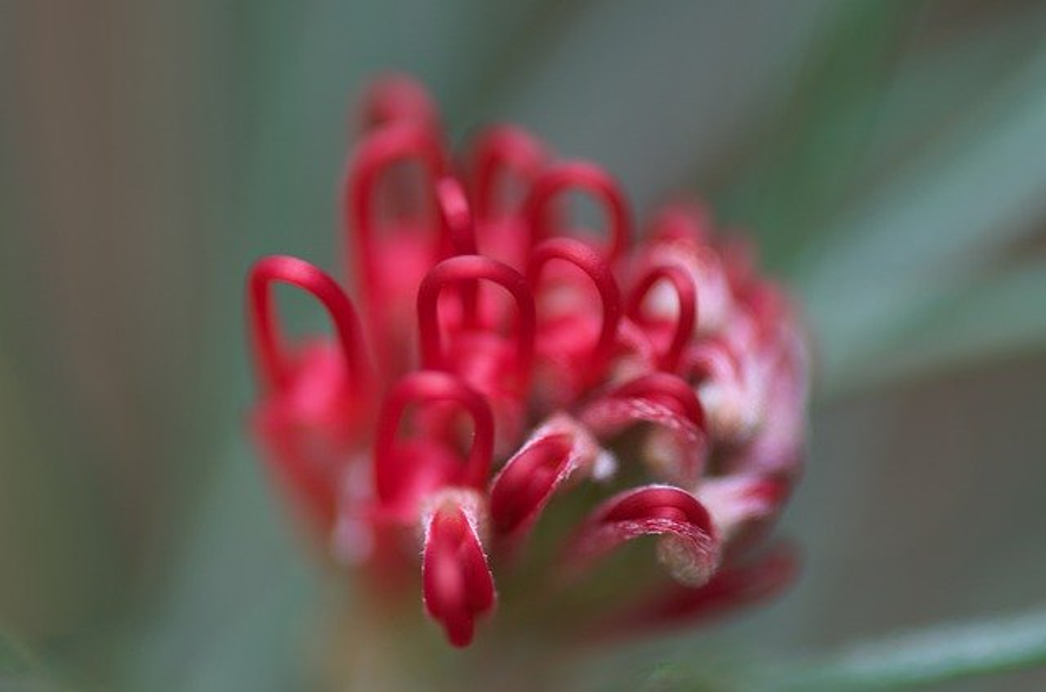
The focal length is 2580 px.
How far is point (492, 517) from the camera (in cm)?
13.1
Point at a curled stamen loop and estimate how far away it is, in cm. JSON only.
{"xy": [272, 326], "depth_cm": 14.0}
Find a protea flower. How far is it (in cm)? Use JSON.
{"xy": [528, 391], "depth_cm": 13.6}
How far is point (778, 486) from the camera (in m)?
0.138
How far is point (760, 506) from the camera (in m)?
0.136
